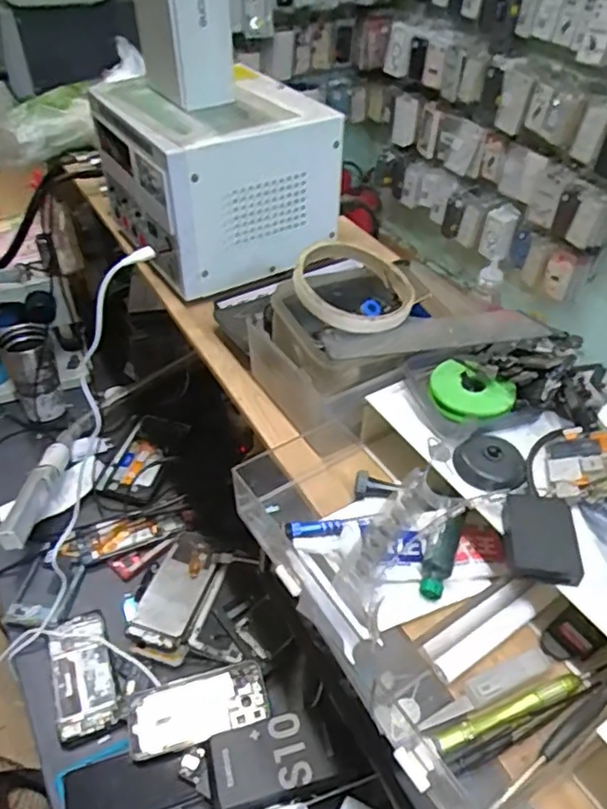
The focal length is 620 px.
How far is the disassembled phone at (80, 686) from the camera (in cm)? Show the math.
Opposite edges: (74, 617), (92, 735)
True span across the line of sight: about 14.7 cm
Apparent span = sqrt((92 - 74)^2 + (735 - 617)^2) = 119 px
Distance from the camera = focal length * true span / apparent span = 620 * 14.7 / 119 = 76.6 cm
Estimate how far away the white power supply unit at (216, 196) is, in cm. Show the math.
Opposite edges: (102, 169), (342, 169)
True span across the line of sight: about 24.0 cm
Apparent span = 342 - 102 = 240 px
Distance from the camera = focal length * true span / apparent span = 620 * 24.0 / 240 = 62.0 cm
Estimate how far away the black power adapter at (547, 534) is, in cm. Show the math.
Opposite edges: (545, 496), (545, 583)
True span across the line of sight: about 4.7 cm
Apparent span = 583 - 496 = 87 px
Distance from the camera = focal length * true span / apparent span = 620 * 4.7 / 87 = 33.5 cm
